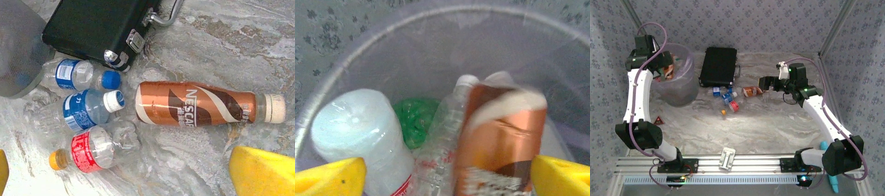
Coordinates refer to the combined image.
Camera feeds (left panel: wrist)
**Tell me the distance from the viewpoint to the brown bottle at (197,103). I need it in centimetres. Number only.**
25.9

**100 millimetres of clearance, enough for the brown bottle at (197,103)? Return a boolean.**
True

